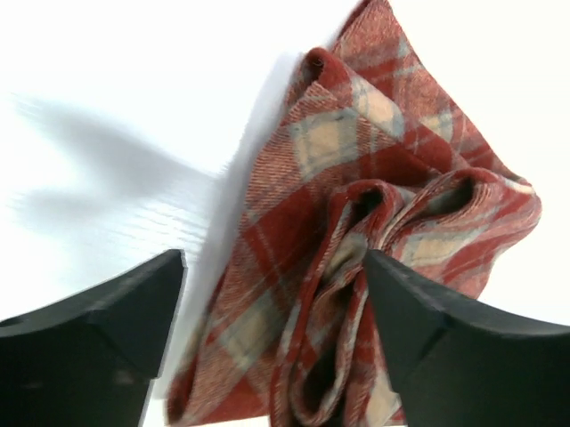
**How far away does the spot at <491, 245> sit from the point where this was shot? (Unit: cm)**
The spot at <491, 245> sits about 25.1cm away.

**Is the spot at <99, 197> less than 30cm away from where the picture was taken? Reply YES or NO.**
YES.

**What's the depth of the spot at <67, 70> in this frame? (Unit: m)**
About 0.145m.

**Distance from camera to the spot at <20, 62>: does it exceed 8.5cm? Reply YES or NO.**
YES.

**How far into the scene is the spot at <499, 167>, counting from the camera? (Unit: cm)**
About 29.9cm.

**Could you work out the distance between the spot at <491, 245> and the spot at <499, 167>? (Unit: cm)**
Estimated: 8.8cm.

